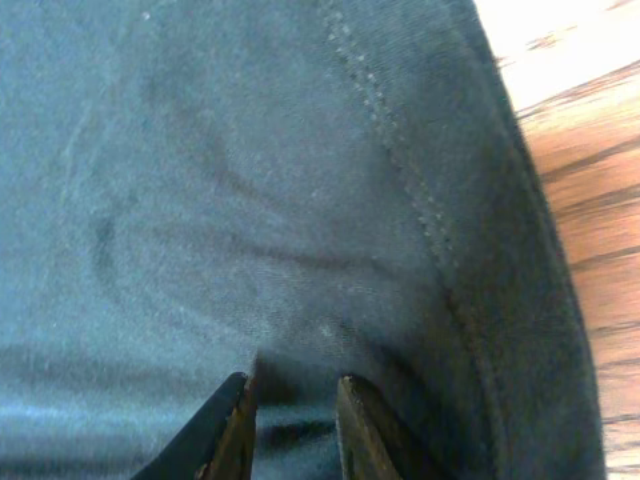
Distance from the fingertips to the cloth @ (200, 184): 2.0 in.
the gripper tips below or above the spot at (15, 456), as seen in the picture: Above.
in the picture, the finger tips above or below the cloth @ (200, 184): Below.
